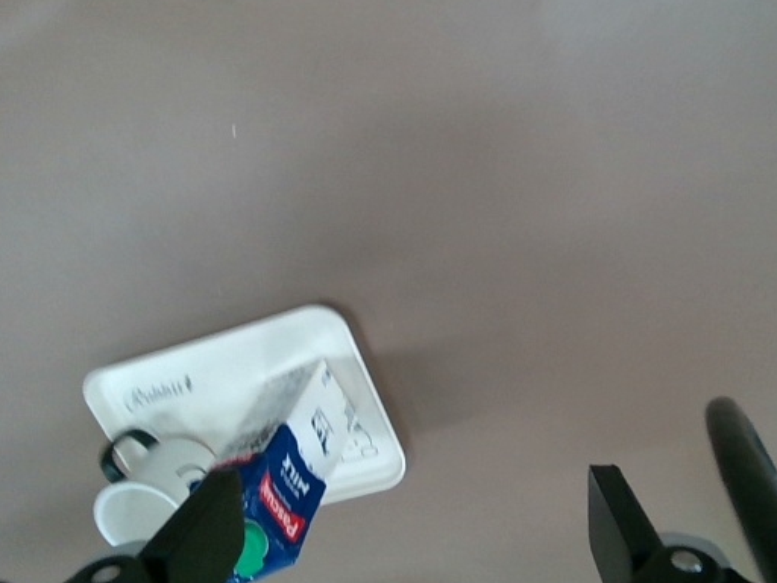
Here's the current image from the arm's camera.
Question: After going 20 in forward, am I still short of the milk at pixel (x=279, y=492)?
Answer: No.

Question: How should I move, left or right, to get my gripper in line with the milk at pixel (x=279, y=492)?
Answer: Left.

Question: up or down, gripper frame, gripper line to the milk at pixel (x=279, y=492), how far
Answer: About 6.0 in down.

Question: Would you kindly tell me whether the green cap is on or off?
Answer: The green cap is on.

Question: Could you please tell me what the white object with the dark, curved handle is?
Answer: A mug.

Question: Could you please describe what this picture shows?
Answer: A white tray holding a white mug and a blue and white carton sits on a plain greyish-brown surface, with dark gripper parts visible along the bottom edge.

